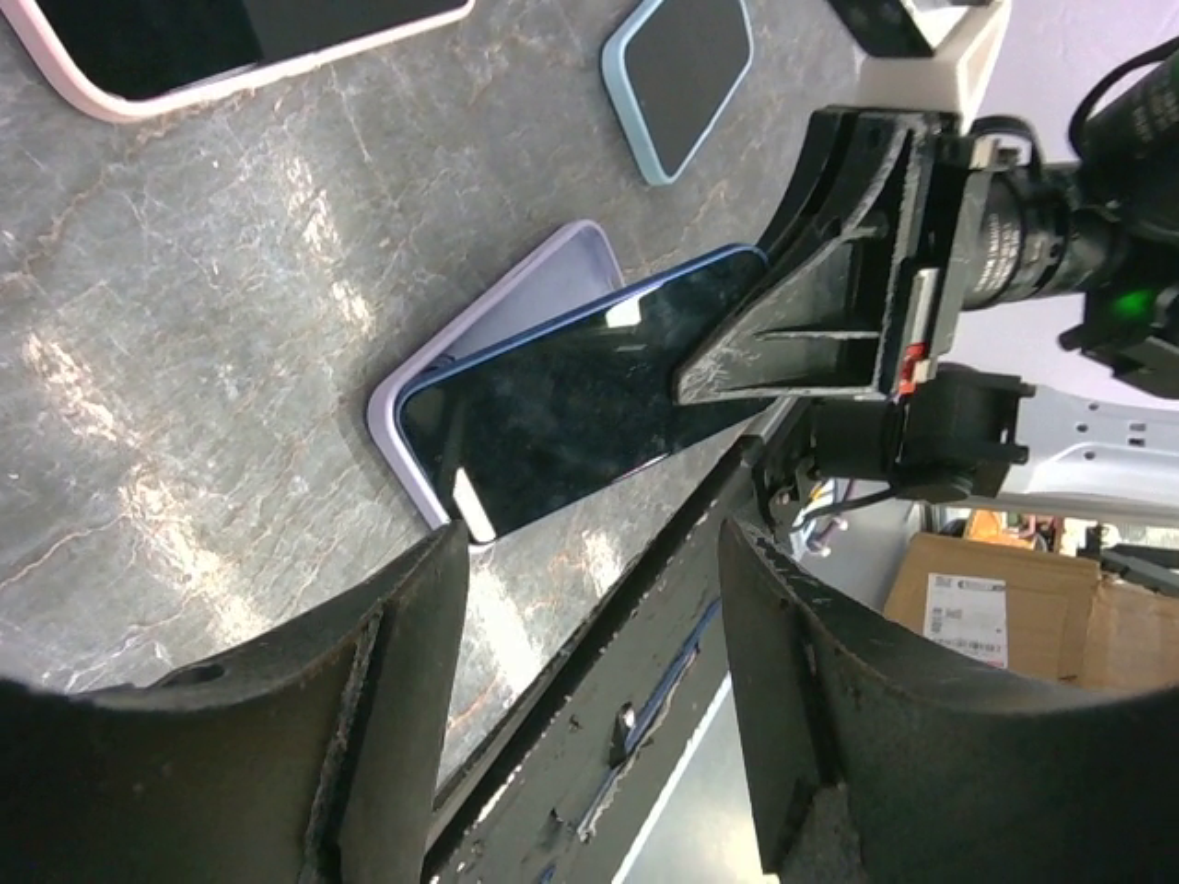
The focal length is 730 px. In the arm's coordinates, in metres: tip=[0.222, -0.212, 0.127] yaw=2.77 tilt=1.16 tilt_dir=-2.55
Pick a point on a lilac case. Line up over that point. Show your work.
Lilac case: at (571, 271)
Going straight down, the gripper lands at: (281, 500)
Error right in the image ≈ 0.139 m
Error up in the image ≈ 0.094 m
Image right, in the arm's axes = (cos(yaw), sin(yaw)) = (cos(2.77), sin(2.77)) = (-0.932, 0.363)
Image up, in the arm's axes = (-sin(yaw), cos(yaw)) = (-0.363, -0.932)
Move = error right · image right + error up · image up = 0.139 · (-0.932, 0.363) + 0.094 · (-0.363, -0.932) = (-0.164, -0.037) m
New position = tip + move = (0.222, -0.212) + (-0.164, -0.037) = (0.058, -0.249) m
Distance to move = √((-0.164)² + (-0.037)²) = 0.168 m
Lined up before moving (within 0.02 m)? 0.168 ≥ 0.02, so no
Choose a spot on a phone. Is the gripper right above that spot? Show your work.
Phone: at (546, 418)
Going straight down, the gripper lands at: (281, 500)
Error right in the image ≈ 0.078 m
Error up in the image ≈ 0.025 m
Image right, in the arm's axes = (cos(yaw), sin(yaw)) = (cos(2.77), sin(2.77)) = (-0.932, 0.363)
Image up, in the arm's axes = (-sin(yaw), cos(yaw)) = (-0.363, -0.932)
Move = error right · image right + error up · image up = 0.078 · (-0.932, 0.363) + 0.025 · (-0.363, -0.932) = (-0.082, 0.005) m
New position = tip + move = (0.222, -0.212) + (-0.082, 0.005) = (0.140, -0.207) m
Distance to move = √((-0.082)² + 0.005²) = 0.082 m
Lined up (within 0.02 m)? 0.082 ≥ 0.02, so no
